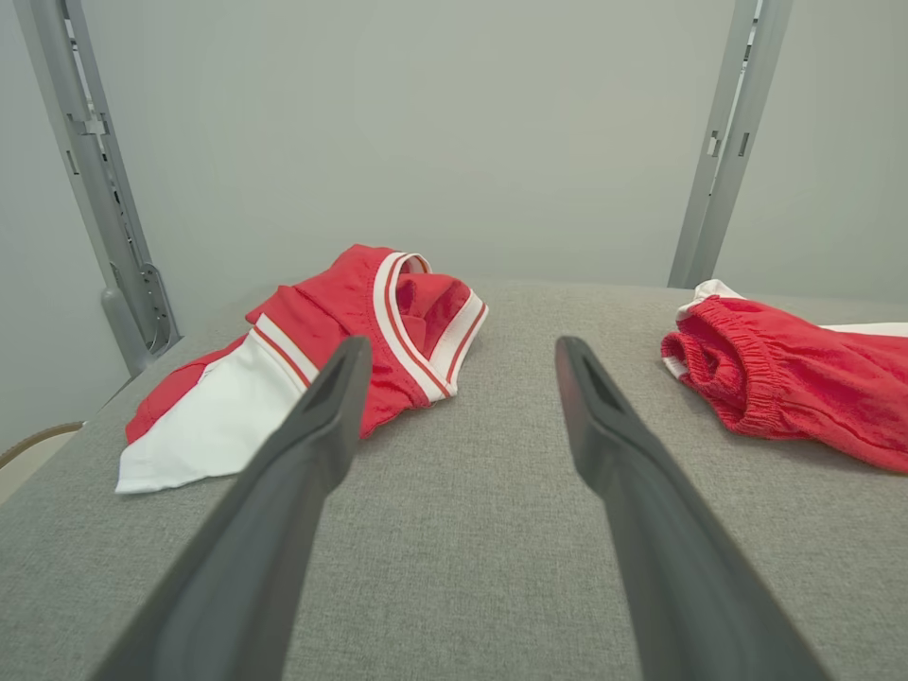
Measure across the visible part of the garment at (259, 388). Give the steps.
Real size ≈ 24.6 cm
Edges: (122, 453), (469, 289)
Size in the image = √((469 − 122)² + (453 − 289)²) = 384 px
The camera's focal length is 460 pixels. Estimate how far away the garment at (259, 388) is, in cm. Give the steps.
Depth = focal length × real size ÷ size in the image = 460 × 24.6 ÷ 384 = 29.5 cm
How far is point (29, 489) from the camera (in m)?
0.28
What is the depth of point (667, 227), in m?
0.78
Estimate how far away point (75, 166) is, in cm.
67.2
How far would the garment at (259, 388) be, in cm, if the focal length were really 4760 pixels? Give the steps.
Depth = focal length × real size ÷ size in the image = 4760 × 24.6 ÷ 384 = 304.9 cm
